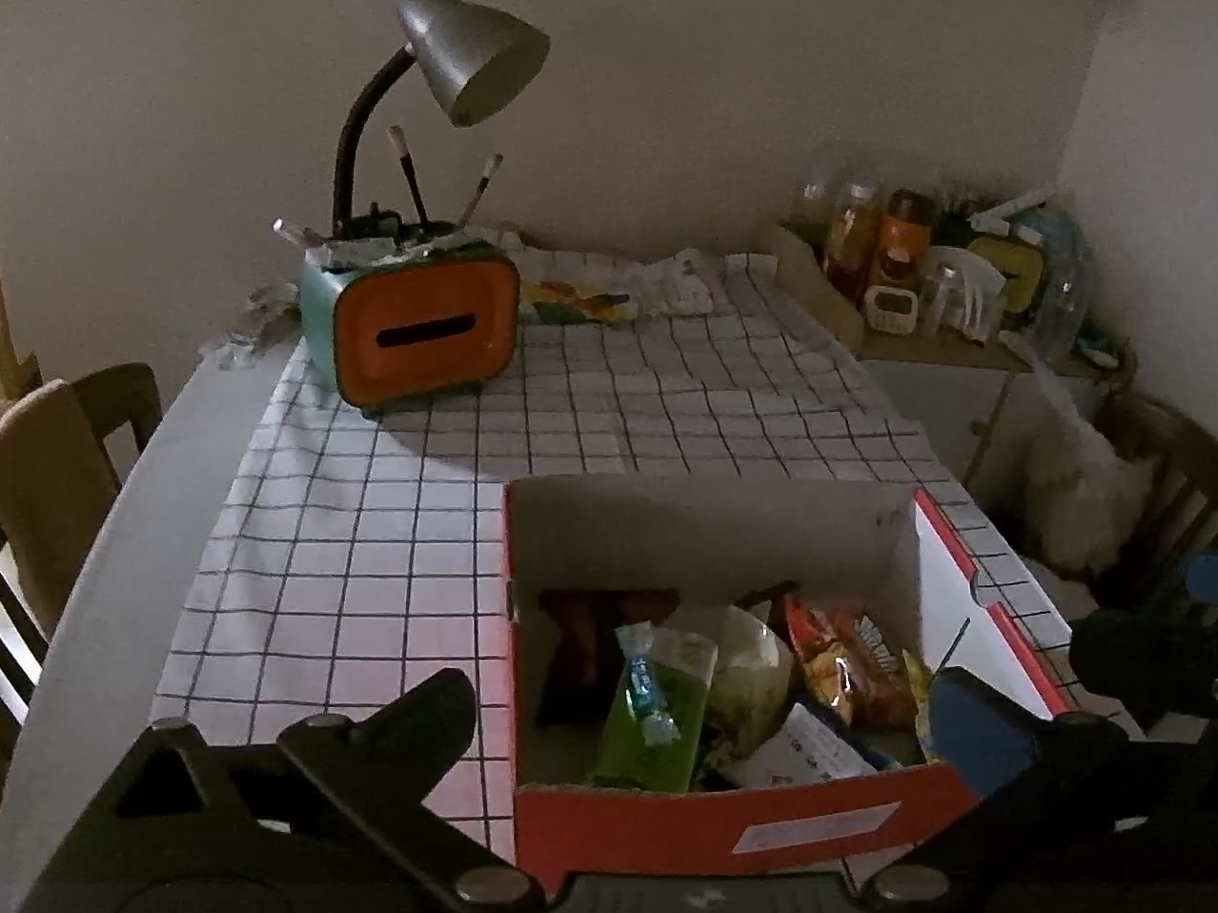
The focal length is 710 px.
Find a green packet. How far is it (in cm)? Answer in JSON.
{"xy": [644, 749], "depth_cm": 32.1}
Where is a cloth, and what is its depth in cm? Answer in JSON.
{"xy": [354, 559], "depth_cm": 47.2}
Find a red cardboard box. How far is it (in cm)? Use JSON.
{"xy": [866, 542], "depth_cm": 49.5}
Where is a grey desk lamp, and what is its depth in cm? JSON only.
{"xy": [475, 56], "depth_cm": 57.7}
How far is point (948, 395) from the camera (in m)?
0.973
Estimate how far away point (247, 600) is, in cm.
41.5
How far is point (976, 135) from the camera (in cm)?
107.6
